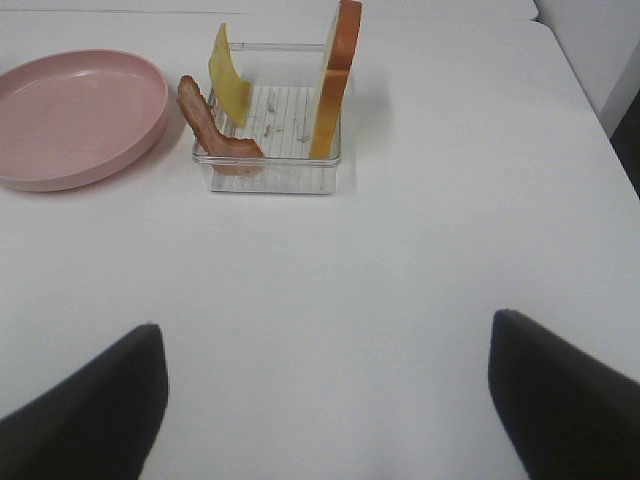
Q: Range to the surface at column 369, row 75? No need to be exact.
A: 0.60 m
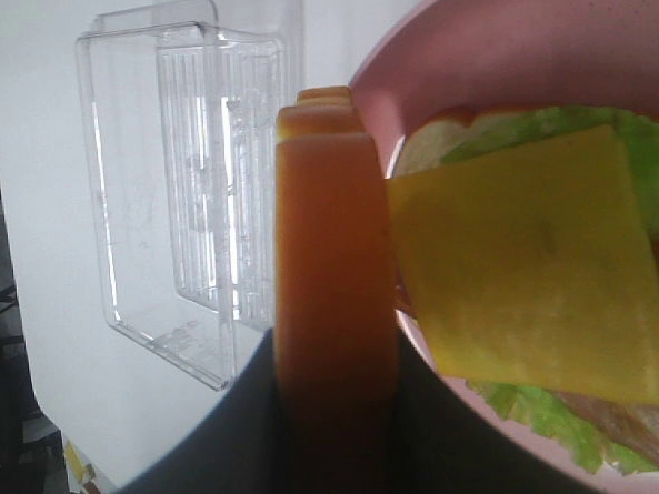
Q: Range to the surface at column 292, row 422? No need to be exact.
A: 0.08 m
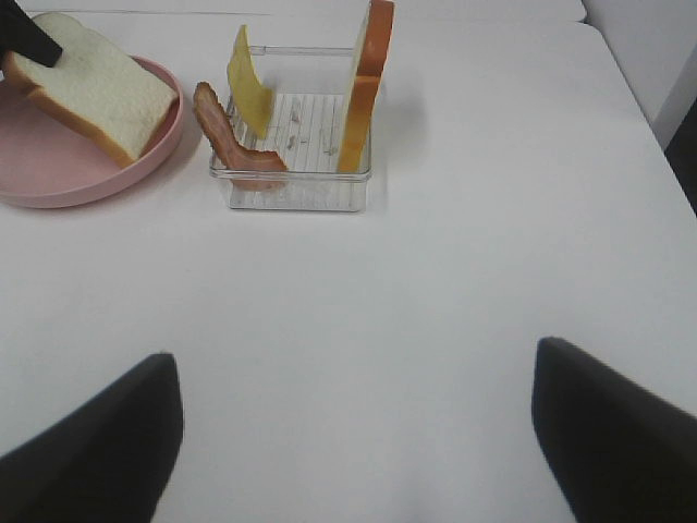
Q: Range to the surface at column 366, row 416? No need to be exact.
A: 0.36 m
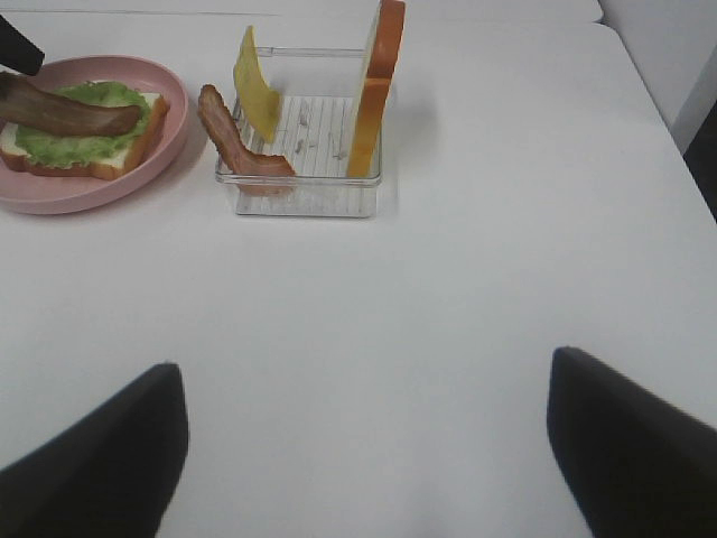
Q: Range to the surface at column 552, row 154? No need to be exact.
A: 0.53 m
